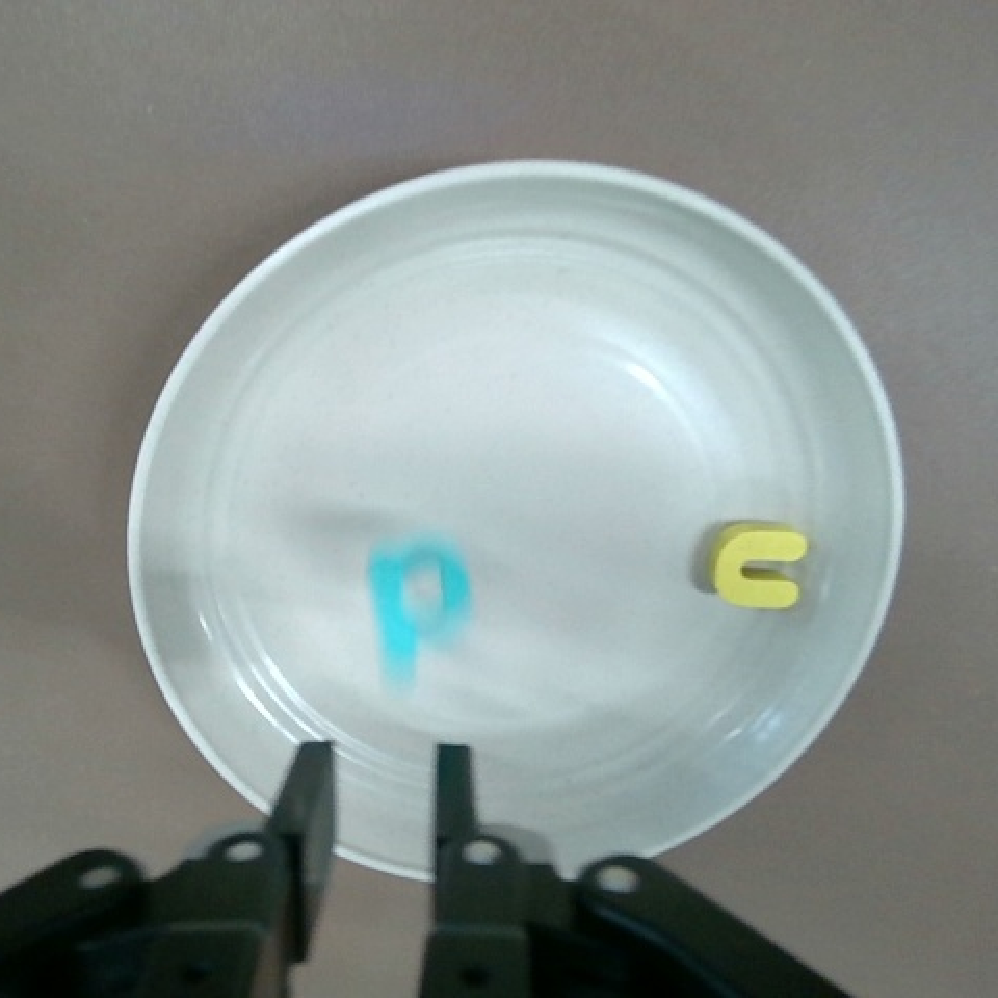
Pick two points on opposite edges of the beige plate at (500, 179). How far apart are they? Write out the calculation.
True span ≈ 19.5 cm
Edges: (128, 540), (902, 495)
Span in pixels = √((902 − 128)² + (540 − 495)²) = 775 px
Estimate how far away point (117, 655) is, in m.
0.236
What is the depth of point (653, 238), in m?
0.193
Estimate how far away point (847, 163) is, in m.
0.203
